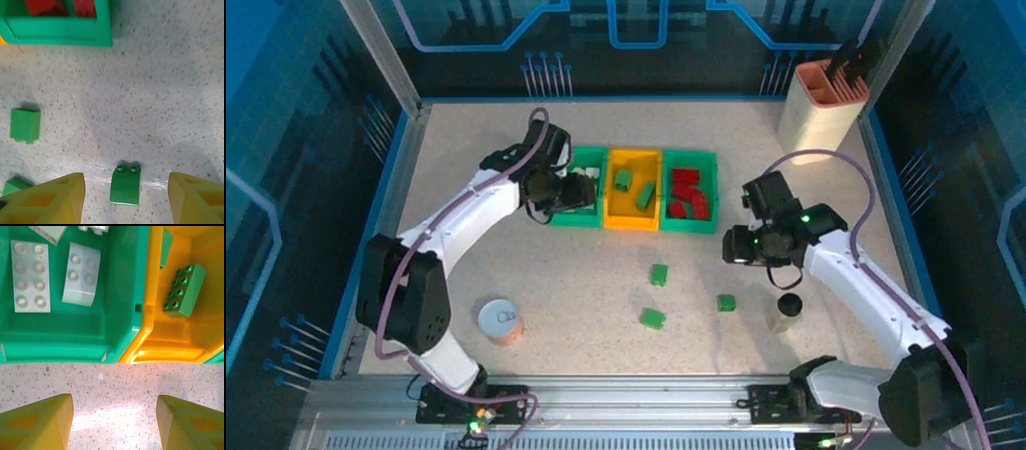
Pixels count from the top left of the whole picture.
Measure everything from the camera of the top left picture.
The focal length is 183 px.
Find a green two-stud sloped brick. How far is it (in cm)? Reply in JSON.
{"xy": [125, 185], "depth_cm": 19.9}
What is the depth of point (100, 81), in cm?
21.9
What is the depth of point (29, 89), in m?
0.24
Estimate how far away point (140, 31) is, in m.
0.20
